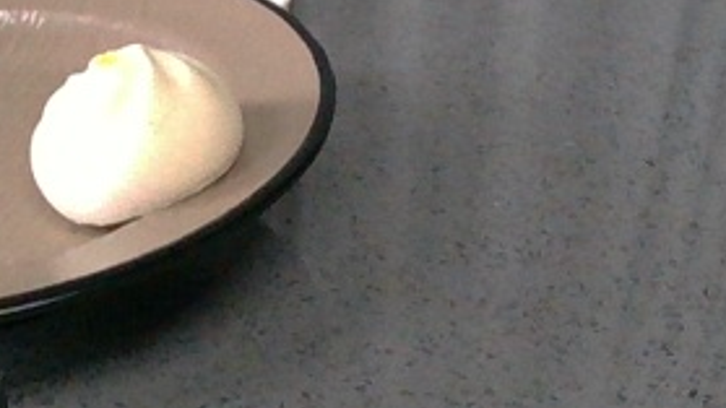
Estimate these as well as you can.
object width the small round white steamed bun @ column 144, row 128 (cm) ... 6
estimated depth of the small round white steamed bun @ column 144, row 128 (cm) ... 26
